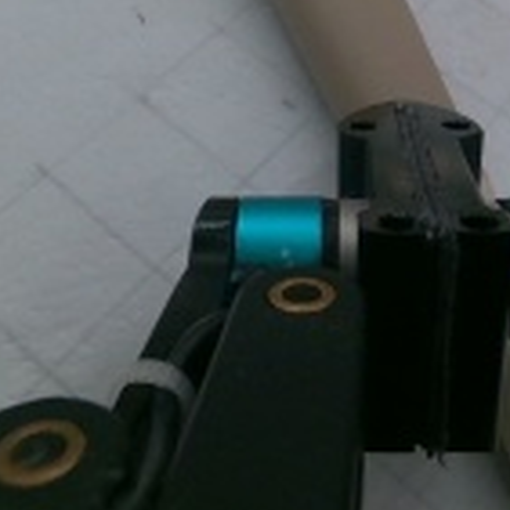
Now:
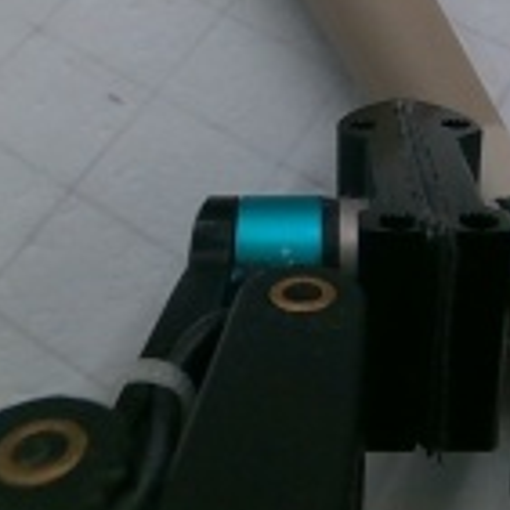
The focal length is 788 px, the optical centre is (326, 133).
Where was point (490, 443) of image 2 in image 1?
on the gripper
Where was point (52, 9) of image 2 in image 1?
[234, 14]
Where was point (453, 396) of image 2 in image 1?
on the gripper
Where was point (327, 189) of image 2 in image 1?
on the gripper
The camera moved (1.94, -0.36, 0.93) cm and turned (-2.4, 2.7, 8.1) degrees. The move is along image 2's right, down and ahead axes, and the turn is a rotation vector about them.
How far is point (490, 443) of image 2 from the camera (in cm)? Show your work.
Same point in image 1: it moves with the camera, so can't triangulate
Estimated depth ≈ 7.6 cm
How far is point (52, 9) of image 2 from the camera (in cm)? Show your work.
Same point in image 1: (234, 14)
Lens distortion: small
Corrected for the turn = (234, 14) rotated by (2.4, -2.7, -8.1) degrees = (177, -4)
Shift in x = 177 - 52 = 125 px
Pixels from centre = 177 - 326 = -149 px
Depth = (focal length × move right - pixels from centre × move ahead) / shift = (788 × 1.94 - (-149) × 0.93) / 125 = (1528.72 - (-138.57)) / 125 = 1667.29 / 125 = 13.3 cm
